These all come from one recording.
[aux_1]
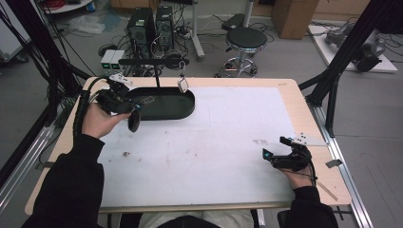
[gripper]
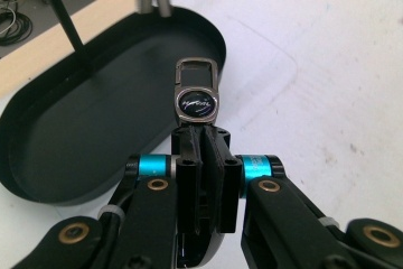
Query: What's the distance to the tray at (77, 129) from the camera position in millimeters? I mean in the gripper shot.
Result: Looking through the camera, the tray at (77, 129) is about 289 millimetres away.
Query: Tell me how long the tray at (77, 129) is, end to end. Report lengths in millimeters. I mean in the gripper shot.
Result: The longest measurement of the tray at (77, 129) is around 303 millimetres.
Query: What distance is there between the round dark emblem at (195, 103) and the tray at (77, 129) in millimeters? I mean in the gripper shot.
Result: The actual distance between the round dark emblem at (195, 103) and the tray at (77, 129) is close to 203 millimetres.
